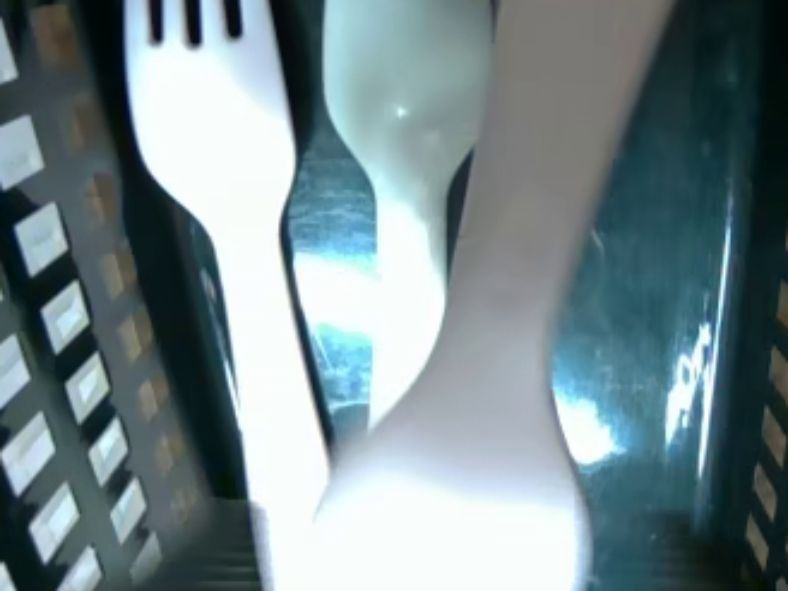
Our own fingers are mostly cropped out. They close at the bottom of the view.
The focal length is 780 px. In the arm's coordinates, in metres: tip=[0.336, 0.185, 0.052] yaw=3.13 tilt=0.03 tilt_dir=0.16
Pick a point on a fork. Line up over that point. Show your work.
Fork: at (205, 90)
Going straight down, the gripper lands at: (461, 334)
Error right in the image: about -0.040 m
Error up in the image: about 0.048 m
Image right, in the arm's axes = (cos(yaw), sin(yaw)) = (cos(3.13), sin(3.13)) = (-1.000, 0.012)
Image up, in the arm's axes = (-sin(yaw), cos(yaw)) = (-0.012, -1.000)
Move = error right * image right + error up * image up = -0.040 * (-1.000, 0.012) + 0.048 * (-0.012, -1.000) = (0.039, -0.048) m
Goal = tip + move = (0.336, 0.185) + (0.039, -0.048) = (0.375, 0.137) m
Distance to move = sqrt(0.039^2 + (-0.048)^2) = 0.062 m
Lined up before the move (within 0.02 m)? 0.062 >= 0.02, so no
